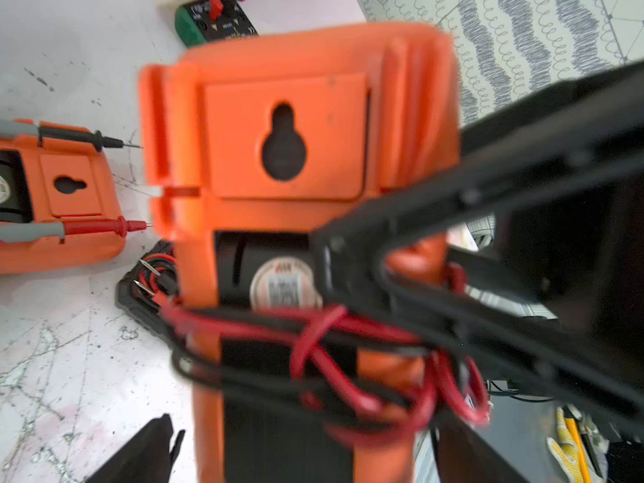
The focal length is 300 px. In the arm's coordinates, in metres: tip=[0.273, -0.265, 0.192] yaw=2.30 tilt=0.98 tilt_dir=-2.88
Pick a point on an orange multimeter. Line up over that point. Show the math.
Orange multimeter: at (293, 125)
Spot straight below the gripper: (177, 408)
Gap right in the picture ~ -0.035 m (as if seen from straight overhead; perspective puts the point's pixel right of the landing spot)
Gap up in the picture ~ 0.060 m
Picture right, in the arm's axes = (cos(yaw), sin(yaw)) = (cos(2.30), sin(2.30)) = (-0.666, 0.746)
Picture up, in the arm's axes = (-sin(yaw), cos(yaw)) = (-0.746, -0.666)
Move = gap right * picture right + gap up * picture up = -0.035 * (-0.666, 0.746) + 0.060 * (-0.746, -0.666) = (-0.021, -0.066) m
Target = tip + move = (0.273, -0.265) + (-0.021, -0.066) = (0.252, -0.331) m
Distance to move = sqrt((-0.021)**2 + (-0.066)**2) = 0.069 m
Lined up to begin with (within 0.02 m)? 0.069 >= 0.02, so no
